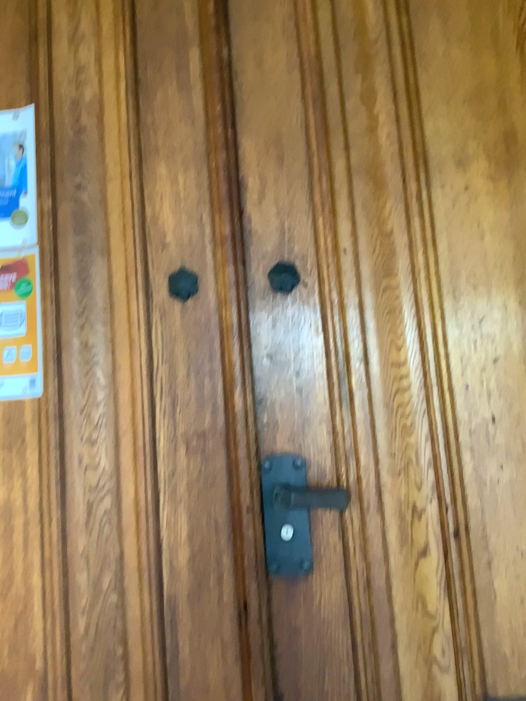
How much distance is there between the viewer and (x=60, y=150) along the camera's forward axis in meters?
1.21

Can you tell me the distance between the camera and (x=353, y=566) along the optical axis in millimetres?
1067

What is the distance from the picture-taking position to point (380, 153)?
1158 mm

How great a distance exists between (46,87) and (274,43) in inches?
19.1

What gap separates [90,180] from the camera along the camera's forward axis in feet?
4.00

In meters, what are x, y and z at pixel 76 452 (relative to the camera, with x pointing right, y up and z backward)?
(-0.36, -0.21, -1.13)

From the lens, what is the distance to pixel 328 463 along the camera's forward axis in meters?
1.10

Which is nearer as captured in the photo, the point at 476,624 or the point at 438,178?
the point at 476,624

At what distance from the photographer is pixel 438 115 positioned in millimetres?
1160

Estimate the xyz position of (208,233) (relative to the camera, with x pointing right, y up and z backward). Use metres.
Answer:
(-0.11, 0.22, -1.17)

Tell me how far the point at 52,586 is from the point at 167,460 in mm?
315

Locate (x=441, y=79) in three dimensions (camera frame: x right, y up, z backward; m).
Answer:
(0.36, 0.53, -1.17)

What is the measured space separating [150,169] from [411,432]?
74 centimetres

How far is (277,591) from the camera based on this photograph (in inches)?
42.7

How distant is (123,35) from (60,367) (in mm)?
714

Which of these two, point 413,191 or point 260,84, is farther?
point 260,84

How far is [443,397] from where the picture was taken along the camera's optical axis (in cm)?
108

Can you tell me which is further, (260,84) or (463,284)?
(260,84)

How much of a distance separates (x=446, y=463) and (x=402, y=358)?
21 centimetres

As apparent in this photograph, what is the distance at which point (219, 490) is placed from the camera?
111cm

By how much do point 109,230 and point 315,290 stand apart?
0.44 meters
